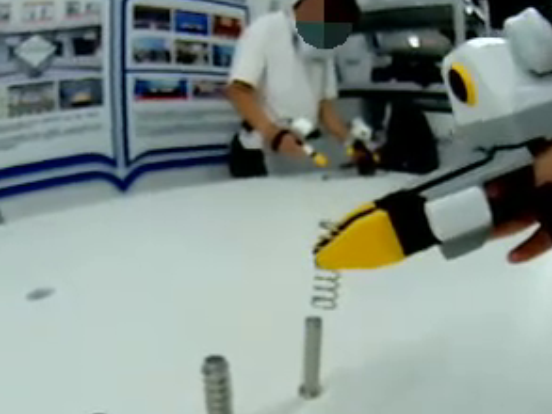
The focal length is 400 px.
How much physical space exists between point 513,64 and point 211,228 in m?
0.60

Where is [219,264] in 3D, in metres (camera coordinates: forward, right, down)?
(0.525, -0.075, 0.076)

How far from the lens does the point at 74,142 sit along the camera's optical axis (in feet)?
6.61

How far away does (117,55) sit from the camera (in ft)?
6.89

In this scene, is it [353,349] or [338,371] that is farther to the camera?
[353,349]

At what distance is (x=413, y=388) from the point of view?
259mm

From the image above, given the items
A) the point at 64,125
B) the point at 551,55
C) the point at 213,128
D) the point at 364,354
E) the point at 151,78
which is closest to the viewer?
the point at 551,55

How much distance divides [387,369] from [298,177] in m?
1.20

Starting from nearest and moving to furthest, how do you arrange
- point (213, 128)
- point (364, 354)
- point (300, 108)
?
point (364, 354) → point (300, 108) → point (213, 128)

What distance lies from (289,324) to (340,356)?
6.9 cm

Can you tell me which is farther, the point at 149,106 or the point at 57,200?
the point at 149,106

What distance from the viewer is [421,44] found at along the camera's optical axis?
3.46m

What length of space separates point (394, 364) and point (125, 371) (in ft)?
0.70

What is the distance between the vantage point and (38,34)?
1.74 metres

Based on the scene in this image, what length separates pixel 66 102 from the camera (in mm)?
1942

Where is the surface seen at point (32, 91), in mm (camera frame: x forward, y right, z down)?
(1787, -1251, -682)

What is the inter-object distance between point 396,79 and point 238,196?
5.590 feet

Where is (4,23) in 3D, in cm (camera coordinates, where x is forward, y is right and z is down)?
(158.5, -135.6, -105.5)

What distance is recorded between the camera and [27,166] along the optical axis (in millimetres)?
1835

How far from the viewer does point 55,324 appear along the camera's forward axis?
1.128 ft

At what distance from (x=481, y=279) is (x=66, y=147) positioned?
6.936ft

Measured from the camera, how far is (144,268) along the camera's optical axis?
0.51 m

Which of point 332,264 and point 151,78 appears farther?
point 151,78
